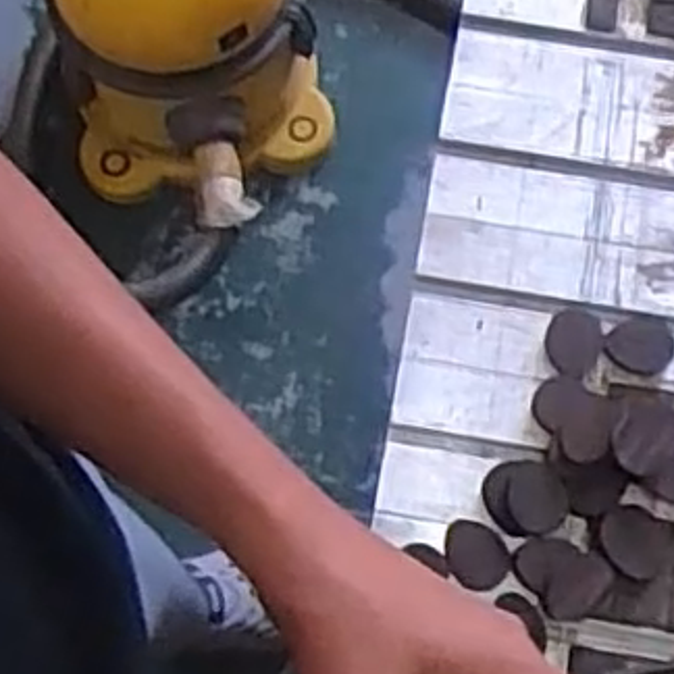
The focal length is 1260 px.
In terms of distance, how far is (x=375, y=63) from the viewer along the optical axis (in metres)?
1.74

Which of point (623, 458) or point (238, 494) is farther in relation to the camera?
point (623, 458)

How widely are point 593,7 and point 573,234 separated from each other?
18.0 cm

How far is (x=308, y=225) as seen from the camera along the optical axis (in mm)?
1625

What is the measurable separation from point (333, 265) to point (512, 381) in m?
0.84

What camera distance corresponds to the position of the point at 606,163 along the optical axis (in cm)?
84.5

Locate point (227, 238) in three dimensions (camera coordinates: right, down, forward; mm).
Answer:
(-142, -129, 1650)

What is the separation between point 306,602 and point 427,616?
0.132 feet

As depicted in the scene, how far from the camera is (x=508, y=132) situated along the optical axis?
0.85m

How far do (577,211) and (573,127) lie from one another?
63mm

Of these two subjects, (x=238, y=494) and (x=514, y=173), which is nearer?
(x=238, y=494)

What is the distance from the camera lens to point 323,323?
1.62 meters

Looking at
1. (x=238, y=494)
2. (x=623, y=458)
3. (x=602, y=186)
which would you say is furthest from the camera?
(x=602, y=186)

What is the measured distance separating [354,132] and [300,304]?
0.29 meters

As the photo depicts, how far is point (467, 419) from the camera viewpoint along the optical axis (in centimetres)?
79.0

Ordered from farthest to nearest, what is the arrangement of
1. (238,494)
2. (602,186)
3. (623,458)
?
1. (602,186)
2. (623,458)
3. (238,494)

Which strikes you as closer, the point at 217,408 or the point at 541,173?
the point at 217,408

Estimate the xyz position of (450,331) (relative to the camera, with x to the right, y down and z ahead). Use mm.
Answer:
(73, -3, 811)

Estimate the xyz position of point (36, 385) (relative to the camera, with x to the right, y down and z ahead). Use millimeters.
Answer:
(-108, 17, 464)

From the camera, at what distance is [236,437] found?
0.45 m

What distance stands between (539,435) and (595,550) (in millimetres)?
77

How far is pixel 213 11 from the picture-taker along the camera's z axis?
1.40 metres

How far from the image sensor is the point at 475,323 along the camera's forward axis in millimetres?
813
